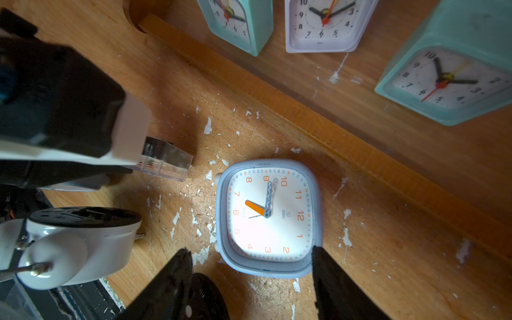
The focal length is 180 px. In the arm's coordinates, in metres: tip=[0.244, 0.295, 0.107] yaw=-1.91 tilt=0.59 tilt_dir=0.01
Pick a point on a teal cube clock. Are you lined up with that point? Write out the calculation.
Teal cube clock: pixel (447, 76)
Going straight down, the gripper lands at: (268, 223)
Offset right in the image ≈ 0.115 m
Offset up in the image ≈ 0.098 m
Image right, in the arm's axes = (cos(yaw), sin(yaw)) = (cos(-1.91), sin(-1.91)) = (-0.333, -0.943)
Image up, in the arm's axes = (-sin(yaw), cos(yaw)) = (0.943, -0.333)
Move = offset right × image right + offset up × image up = 0.115 × (-0.333, -0.943) + 0.098 × (0.943, -0.333) = (0.054, -0.141) m
New position = tip + move = (0.244, 0.295) + (0.054, -0.141) = (0.298, 0.154) m
Length of the move = √(0.054² + (-0.141)²) = 0.151 m
Lined up (within 0.02 m)? 0.151 ≥ 0.02, so no
